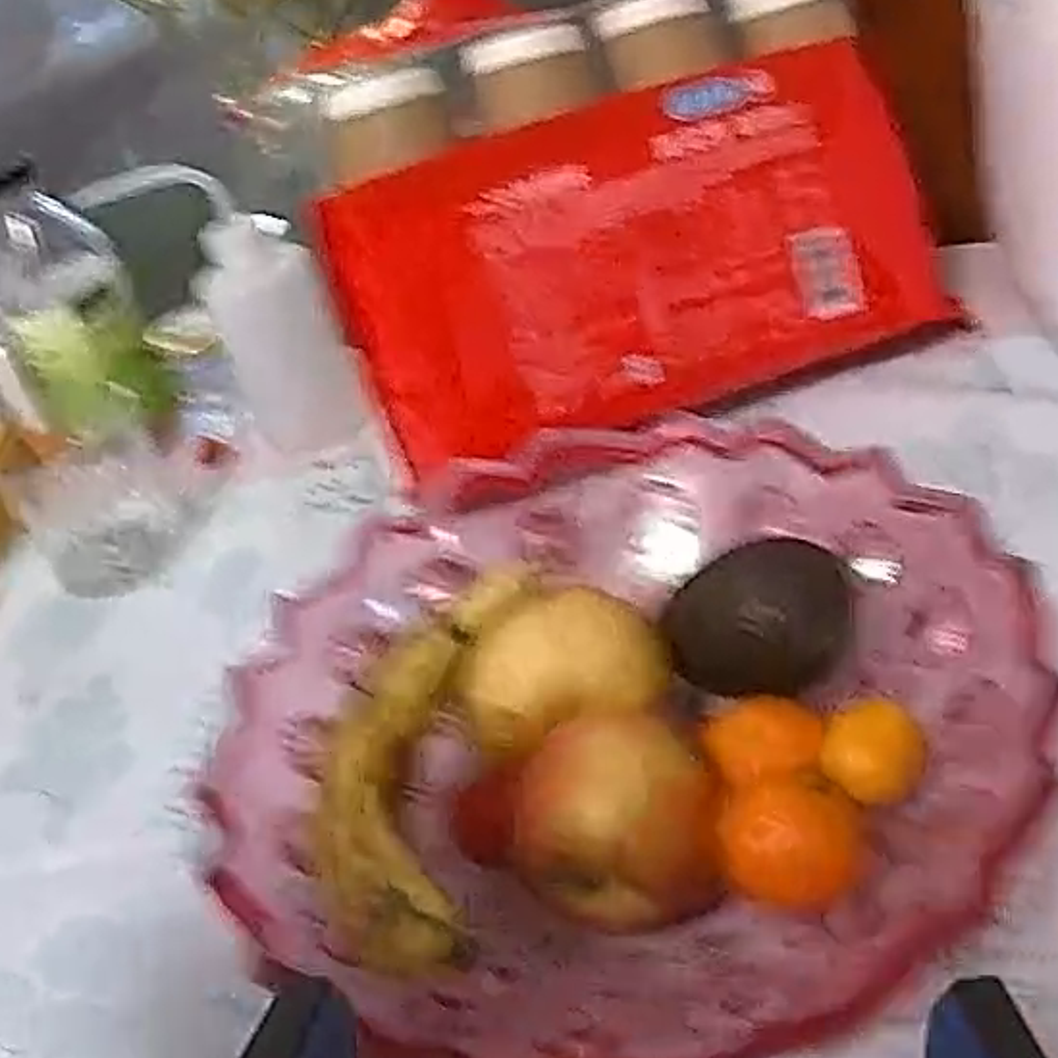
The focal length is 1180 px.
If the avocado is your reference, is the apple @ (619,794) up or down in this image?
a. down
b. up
a.

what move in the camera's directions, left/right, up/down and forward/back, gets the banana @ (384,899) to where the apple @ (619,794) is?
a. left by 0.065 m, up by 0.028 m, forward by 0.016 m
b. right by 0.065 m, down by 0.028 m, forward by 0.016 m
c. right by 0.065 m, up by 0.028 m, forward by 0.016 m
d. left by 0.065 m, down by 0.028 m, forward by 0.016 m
c.

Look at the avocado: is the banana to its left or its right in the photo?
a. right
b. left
b.

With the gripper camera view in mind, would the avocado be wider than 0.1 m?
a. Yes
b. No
b.

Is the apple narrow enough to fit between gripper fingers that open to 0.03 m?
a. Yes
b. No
b.

